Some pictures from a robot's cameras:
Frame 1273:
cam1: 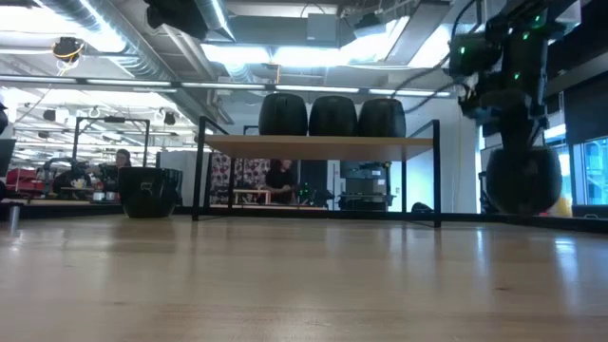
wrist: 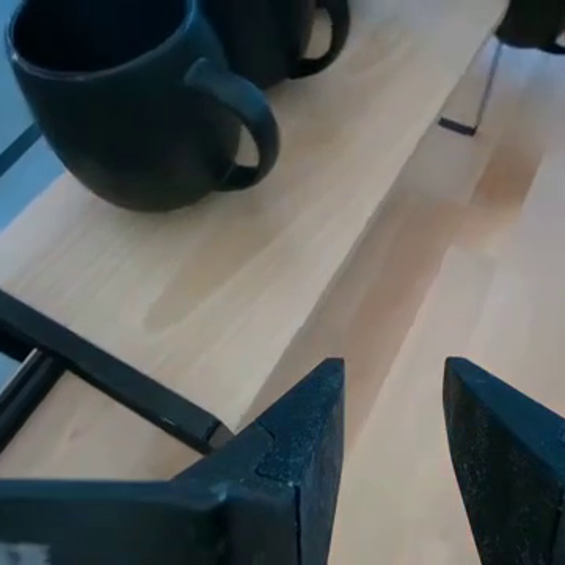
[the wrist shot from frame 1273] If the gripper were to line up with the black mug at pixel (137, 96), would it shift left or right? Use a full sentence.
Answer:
Relative to the end effector, the black mug at pixel (137, 96) falls on the left.
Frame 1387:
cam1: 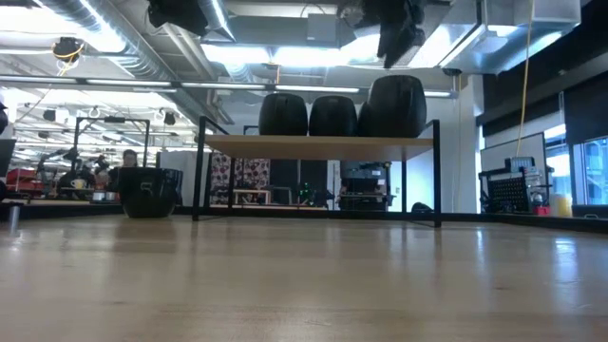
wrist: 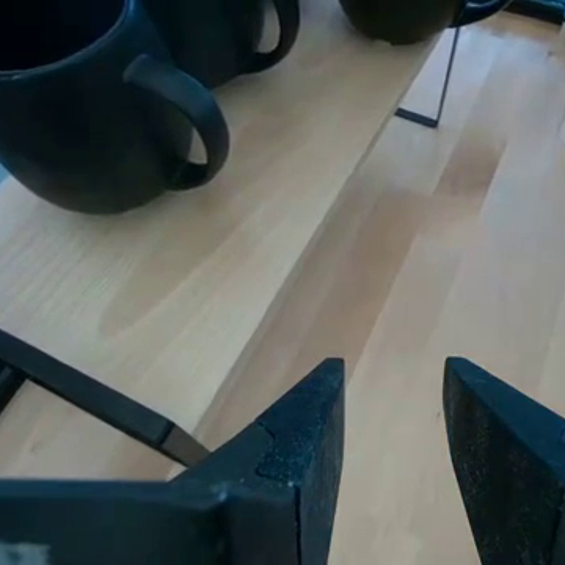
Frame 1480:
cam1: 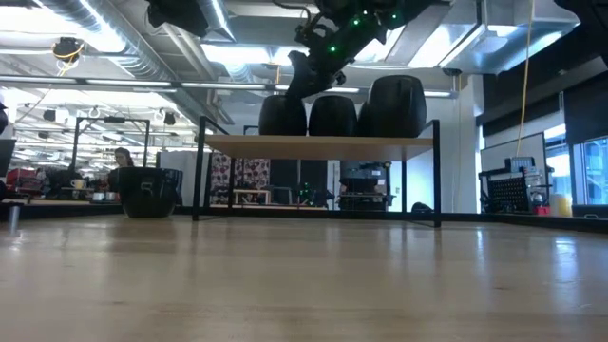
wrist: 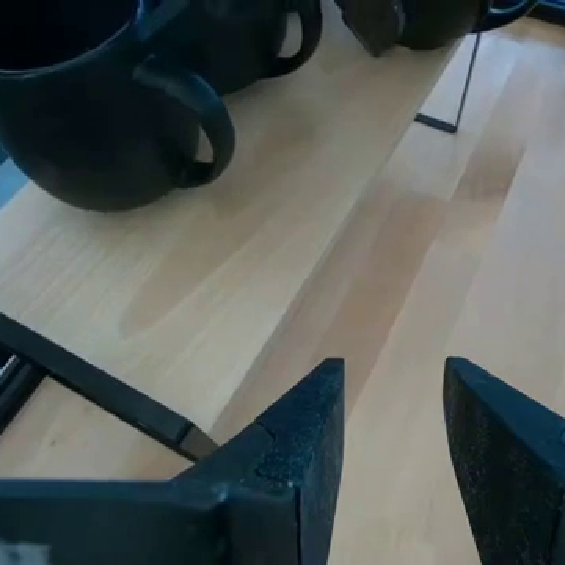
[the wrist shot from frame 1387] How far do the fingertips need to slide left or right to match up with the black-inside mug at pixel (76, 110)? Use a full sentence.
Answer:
The lateral shift required before the jaws line up with the black-inside mug at pixel (76, 110) is 12.6 cm to the left.
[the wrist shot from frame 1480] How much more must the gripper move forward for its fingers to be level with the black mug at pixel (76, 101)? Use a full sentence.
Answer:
Projected onto the approach axis, the distance from the fingertips to the black mug at pixel (76, 101) comes to 13.4 cm.
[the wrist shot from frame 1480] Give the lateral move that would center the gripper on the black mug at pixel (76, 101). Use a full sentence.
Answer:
Measured left/right from the fingertips, the black mug at pixel (76, 101) sits 12.6 cm to the left.
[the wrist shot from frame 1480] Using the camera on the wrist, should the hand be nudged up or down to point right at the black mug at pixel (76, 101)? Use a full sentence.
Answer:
To point right at the black mug at pixel (76, 101), the image-frame shift for the gripper is up.
